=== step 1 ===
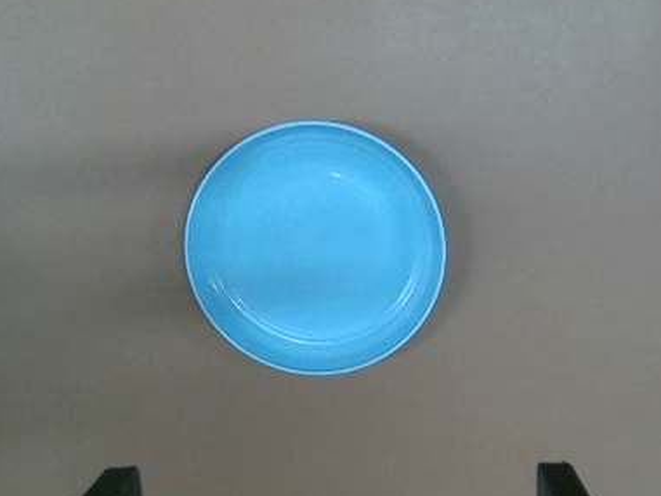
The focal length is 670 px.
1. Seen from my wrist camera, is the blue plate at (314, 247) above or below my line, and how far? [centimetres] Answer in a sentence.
Jog 0.4 cm up.
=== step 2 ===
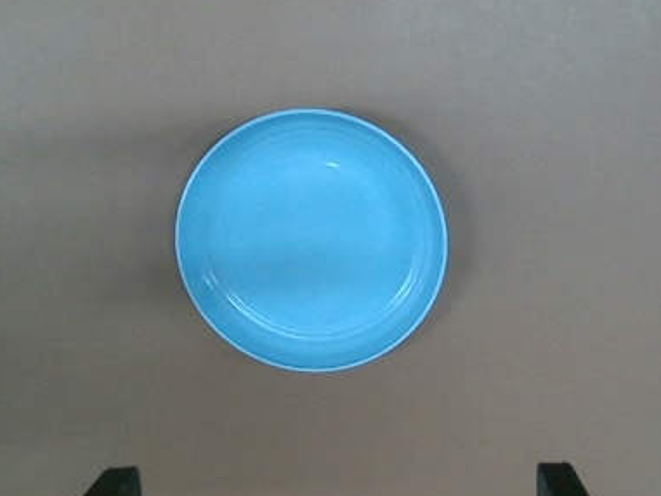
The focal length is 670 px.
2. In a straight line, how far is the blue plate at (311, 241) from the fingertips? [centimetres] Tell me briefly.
About 34.8 cm from the blue plate at (311, 241).
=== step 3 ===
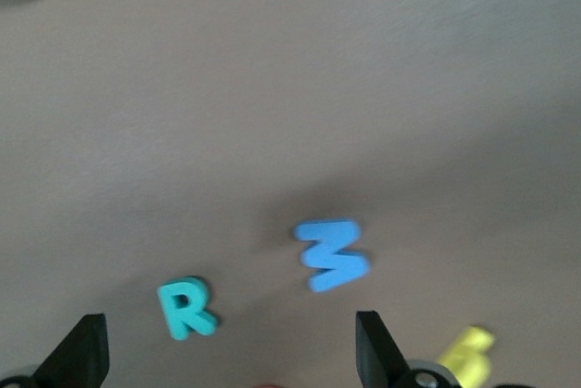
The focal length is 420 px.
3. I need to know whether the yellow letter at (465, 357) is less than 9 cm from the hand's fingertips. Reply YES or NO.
NO
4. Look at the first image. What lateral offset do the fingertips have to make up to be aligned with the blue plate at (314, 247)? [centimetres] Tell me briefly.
Looks like 4.1 cm left.
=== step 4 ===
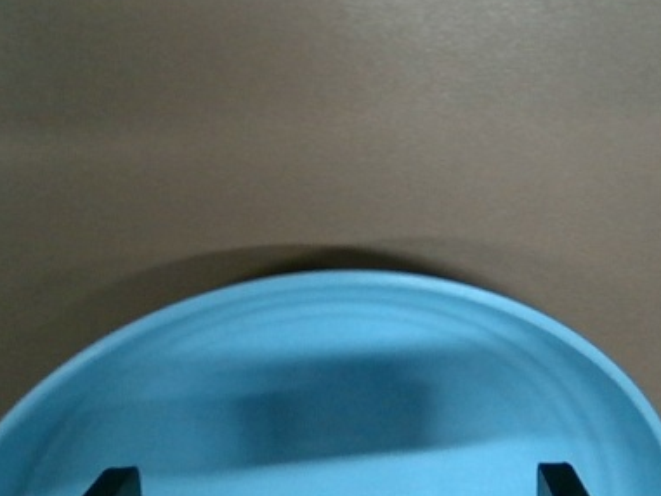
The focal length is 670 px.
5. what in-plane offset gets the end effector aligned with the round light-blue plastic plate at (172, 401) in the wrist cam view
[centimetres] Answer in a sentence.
Translate 4.2 cm left and 1.6 cm up.
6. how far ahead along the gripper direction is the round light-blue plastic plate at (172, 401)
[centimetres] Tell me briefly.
Around 0.6 cm forward.
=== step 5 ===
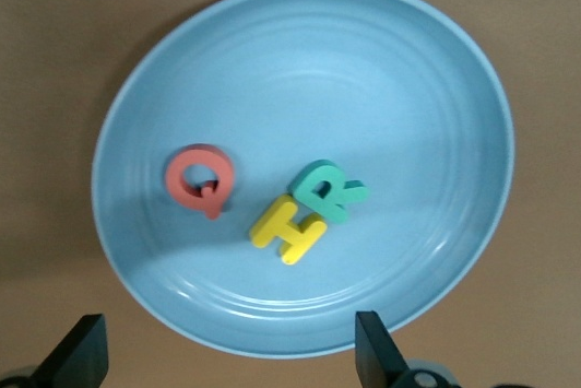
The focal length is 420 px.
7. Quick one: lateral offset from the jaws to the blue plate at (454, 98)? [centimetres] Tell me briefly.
Something like 10.2 cm right.
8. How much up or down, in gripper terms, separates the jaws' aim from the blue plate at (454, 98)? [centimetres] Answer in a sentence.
The blue plate at (454, 98) is 8.6 cm up.
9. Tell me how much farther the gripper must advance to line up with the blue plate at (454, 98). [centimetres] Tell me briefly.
Roughly 4.1 cm ahead of the tips.
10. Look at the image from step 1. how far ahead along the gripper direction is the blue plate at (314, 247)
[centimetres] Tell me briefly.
Around 36.4 cm forward.
